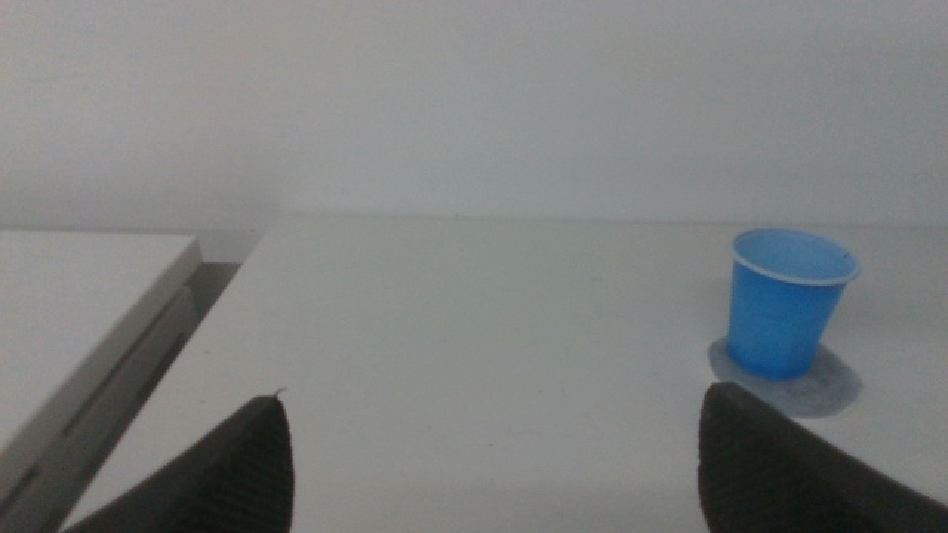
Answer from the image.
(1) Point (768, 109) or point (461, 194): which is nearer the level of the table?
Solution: Point (461, 194)
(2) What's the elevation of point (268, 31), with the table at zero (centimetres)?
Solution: ~16.8 centimetres
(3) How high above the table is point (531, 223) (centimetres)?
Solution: ~0.0 centimetres
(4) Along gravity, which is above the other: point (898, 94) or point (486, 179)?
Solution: Point (898, 94)
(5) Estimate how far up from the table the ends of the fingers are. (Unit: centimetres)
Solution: ~17.7 centimetres
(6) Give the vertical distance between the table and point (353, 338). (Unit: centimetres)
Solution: ~0.0 centimetres
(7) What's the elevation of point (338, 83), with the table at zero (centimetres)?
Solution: ~12.5 centimetres
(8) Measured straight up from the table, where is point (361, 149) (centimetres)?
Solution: ~6.5 centimetres
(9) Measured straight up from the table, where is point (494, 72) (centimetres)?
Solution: ~13.6 centimetres
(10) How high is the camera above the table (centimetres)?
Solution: ~25.8 centimetres
